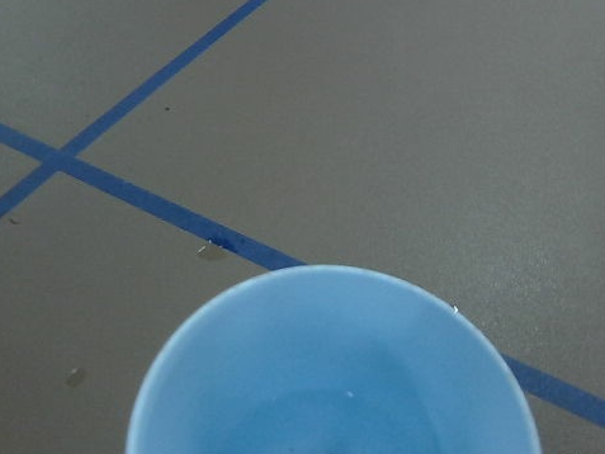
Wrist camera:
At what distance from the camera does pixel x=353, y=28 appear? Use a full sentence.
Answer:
The depth of pixel x=353, y=28 is 359 mm.
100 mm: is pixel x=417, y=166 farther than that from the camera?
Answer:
Yes
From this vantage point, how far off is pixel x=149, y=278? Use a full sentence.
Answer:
The estimated depth of pixel x=149, y=278 from the camera is 235 mm.
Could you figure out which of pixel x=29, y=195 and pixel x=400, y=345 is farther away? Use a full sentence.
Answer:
Looking at pixel x=29, y=195 and pixel x=400, y=345, the one further back is pixel x=29, y=195.
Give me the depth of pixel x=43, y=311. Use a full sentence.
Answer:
From the lens, pixel x=43, y=311 is about 224 mm away.
